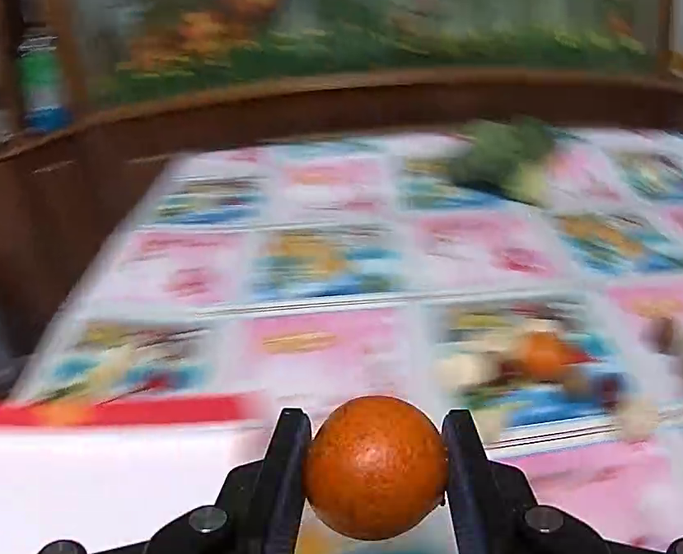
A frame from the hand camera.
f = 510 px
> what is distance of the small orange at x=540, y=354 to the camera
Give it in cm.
30 centimetres.
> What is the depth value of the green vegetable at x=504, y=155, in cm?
About 53 centimetres.
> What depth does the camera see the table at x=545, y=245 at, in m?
0.46 metres from the camera.
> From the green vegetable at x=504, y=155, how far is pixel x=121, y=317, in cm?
Best guess: 42 centimetres.
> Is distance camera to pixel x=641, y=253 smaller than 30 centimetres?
no
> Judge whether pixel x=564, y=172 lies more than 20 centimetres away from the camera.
yes
